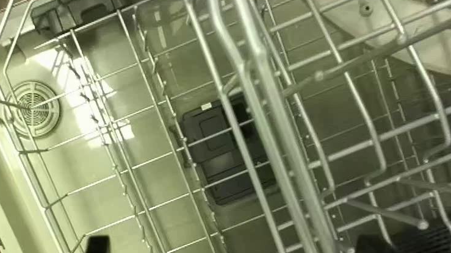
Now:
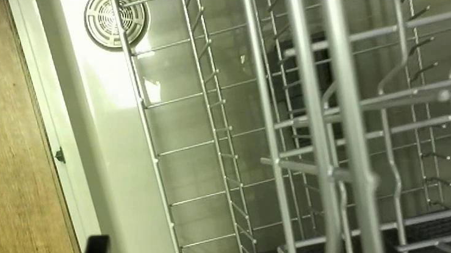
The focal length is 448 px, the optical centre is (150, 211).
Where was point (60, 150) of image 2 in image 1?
out of view
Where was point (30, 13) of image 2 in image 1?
out of view
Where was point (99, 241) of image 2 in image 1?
on the gripper
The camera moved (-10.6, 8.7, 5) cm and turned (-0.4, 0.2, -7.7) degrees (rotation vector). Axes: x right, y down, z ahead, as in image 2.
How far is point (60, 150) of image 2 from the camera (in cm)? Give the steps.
In image 1: out of view, so can't triangulate
Depth by eye ≈ 61.1 cm
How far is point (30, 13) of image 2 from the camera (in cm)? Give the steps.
In image 1: out of view, so can't triangulate
Depth by eye ≈ 57.6 cm
